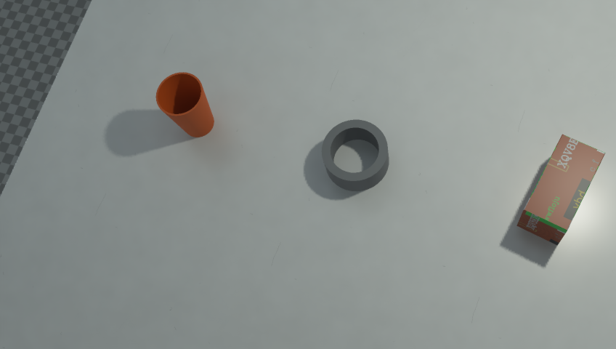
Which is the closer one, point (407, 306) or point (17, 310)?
point (407, 306)

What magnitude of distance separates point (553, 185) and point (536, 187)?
24 millimetres

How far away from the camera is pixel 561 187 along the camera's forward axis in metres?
1.040

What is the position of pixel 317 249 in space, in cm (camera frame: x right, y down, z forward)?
(1.5, 11.6, 114.2)

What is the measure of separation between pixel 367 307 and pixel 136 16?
2.241ft

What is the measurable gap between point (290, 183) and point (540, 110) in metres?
0.417

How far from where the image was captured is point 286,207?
1174mm

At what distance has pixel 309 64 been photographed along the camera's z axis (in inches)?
49.61

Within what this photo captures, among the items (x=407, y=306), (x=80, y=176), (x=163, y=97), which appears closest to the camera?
(x=407, y=306)

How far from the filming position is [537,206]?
1036mm

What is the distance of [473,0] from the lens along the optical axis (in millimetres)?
1259

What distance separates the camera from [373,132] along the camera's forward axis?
1.146 meters

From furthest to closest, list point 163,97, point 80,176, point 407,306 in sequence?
1. point 80,176
2. point 163,97
3. point 407,306

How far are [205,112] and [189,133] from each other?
6.2 cm

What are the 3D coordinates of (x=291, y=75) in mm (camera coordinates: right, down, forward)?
(-28, -169, 1257)

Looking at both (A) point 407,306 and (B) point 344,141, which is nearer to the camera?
(A) point 407,306

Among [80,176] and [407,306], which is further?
[80,176]

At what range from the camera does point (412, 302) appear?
1.092 metres

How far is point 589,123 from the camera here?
1.151 m

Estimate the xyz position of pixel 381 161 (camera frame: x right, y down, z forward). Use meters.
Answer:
(0.112, -0.021, 1.127)

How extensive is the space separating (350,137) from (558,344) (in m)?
0.442

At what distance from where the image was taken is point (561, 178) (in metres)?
1.045

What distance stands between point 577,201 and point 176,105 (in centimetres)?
64.4
